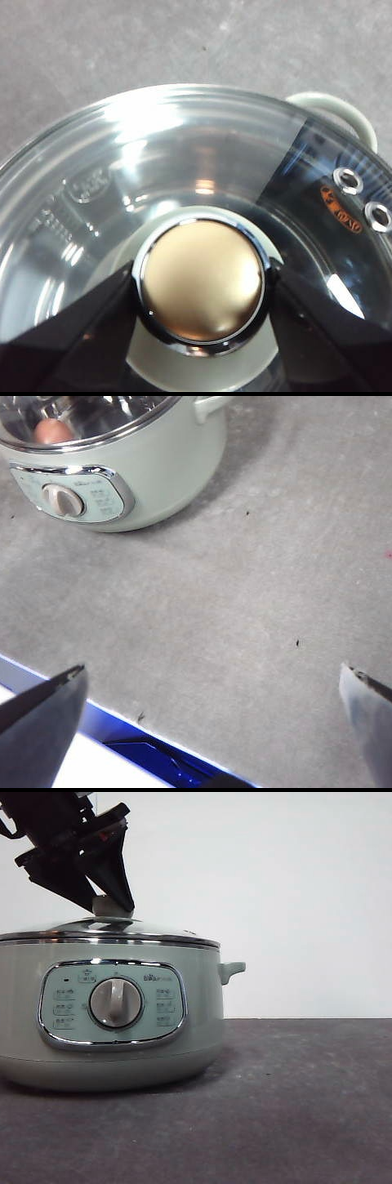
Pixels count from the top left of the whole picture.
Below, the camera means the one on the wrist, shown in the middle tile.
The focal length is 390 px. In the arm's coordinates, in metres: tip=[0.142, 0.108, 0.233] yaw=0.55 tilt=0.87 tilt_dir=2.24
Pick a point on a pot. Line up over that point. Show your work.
Pot: at (165, 465)
Going straight down, the gripper lands at: (255, 755)
Offset right in the picture ≈ -0.073 m
Offset up in the picture ≈ 0.246 m
Picture right, in the arm's axes = (cos(yaw), sin(yaw)) = (cos(0.55), sin(0.55)) = (0.853, 0.523)
Picture up, in the arm's axes = (-sin(yaw), cos(yaw)) = (-0.523, 0.853)
Move = offset right · picture right + offset up · picture up = -0.073 · (0.853, 0.523) + 0.246 · (-0.523, 0.853) = (-0.191, 0.172) m
New position = tip + move = (0.142, 0.108) + (-0.191, 0.172) = (-0.049, 0.280) m
Distance to move = √((-0.191)² + 0.172²) = 0.257 m
Lined up already (within 0.02 m)? 0.257 ≥ 0.02, so no
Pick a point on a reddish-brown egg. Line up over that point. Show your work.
Reddish-brown egg: at (50, 431)
Going straight down, the gripper lands at: (255, 755)
Offset right in the picture ≈ -0.202 m
Offset up in the picture ≈ 0.313 m
Picture right, in the arm's axes = (cos(yaw), sin(yaw)) = (cos(0.55), sin(0.55)) = (0.853, 0.523)
Picture up, in the arm's axes = (-sin(yaw), cos(yaw)) = (-0.523, 0.853)
Move = offset right · picture right + offset up · picture up = -0.202 · (0.853, 0.523) + 0.313 · (-0.523, 0.853) = (-0.336, 0.161) m
New position = tip + move = (0.142, 0.108) + (-0.336, 0.161) = (-0.194, 0.269) m
Distance to move = √((-0.336)² + 0.161²) = 0.373 m
Lined up already (within 0.02 m)? 0.373 ≥ 0.02, so no
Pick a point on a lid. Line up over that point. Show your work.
Lid: at (96, 416)
Going straight down, the gripper lands at: (255, 755)
Offset right in the picture ≈ -0.172 m
Offset up in the picture ≈ 0.366 m
Picture right, in the arm's axes = (cos(yaw), sin(yaw)) = (cos(0.55), sin(0.55)) = (0.853, 0.523)
Picture up, in the arm's axes = (-sin(yaw), cos(yaw)) = (-0.523, 0.853)
Move = offset right · picture right + offset up · picture up = -0.172 · (0.853, 0.523) + 0.366 · (-0.523, 0.853) = (-0.338, 0.222) m
New position = tip + move = (0.142, 0.108) + (-0.338, 0.222) = (-0.196, 0.330) m
Distance to move = √((-0.338)² + 0.222²) = 0.404 m
Lined up already (within 0.02 m)? 0.404 ≥ 0.02, so no
